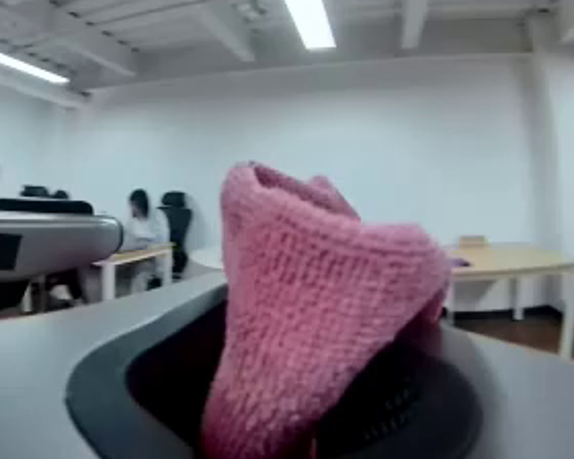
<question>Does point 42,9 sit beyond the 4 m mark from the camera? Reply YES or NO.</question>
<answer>NO</answer>
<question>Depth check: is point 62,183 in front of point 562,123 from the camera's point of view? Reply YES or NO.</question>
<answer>NO</answer>
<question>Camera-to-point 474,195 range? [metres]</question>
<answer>2.48</answer>
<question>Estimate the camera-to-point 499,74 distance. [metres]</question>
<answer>2.22</answer>
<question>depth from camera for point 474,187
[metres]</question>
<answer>2.47</answer>
